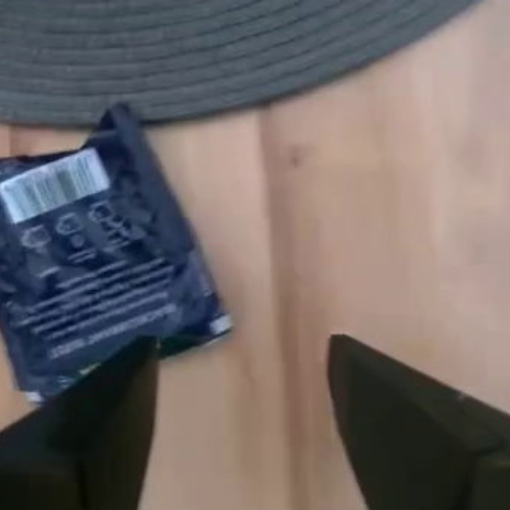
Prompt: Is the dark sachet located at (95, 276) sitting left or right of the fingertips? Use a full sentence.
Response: The dark sachet located at (95, 276) is positioned to the gripper's left.

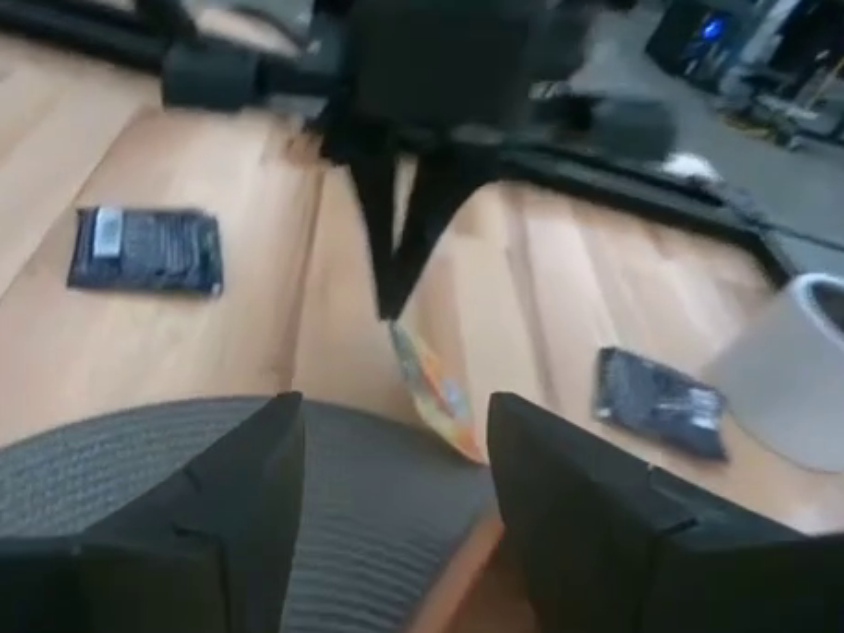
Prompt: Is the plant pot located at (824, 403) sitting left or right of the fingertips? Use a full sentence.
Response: The plant pot located at (824, 403) is positioned to the gripper's right.

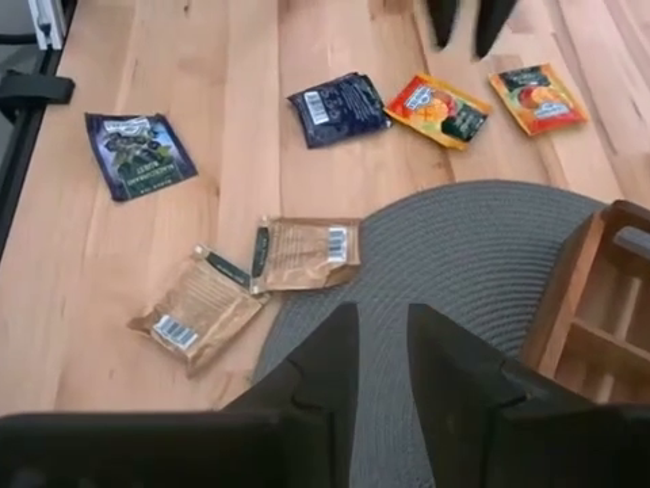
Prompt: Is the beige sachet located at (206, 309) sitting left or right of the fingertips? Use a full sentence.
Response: The beige sachet located at (206, 309) is positioned to the gripper's left.

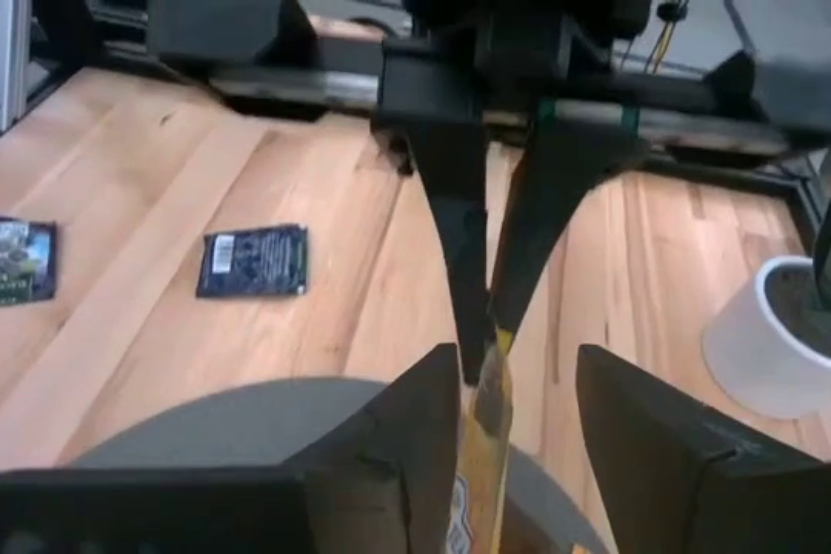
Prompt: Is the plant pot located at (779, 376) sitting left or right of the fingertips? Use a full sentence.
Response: The plant pot located at (779, 376) is positioned to the gripper's right.

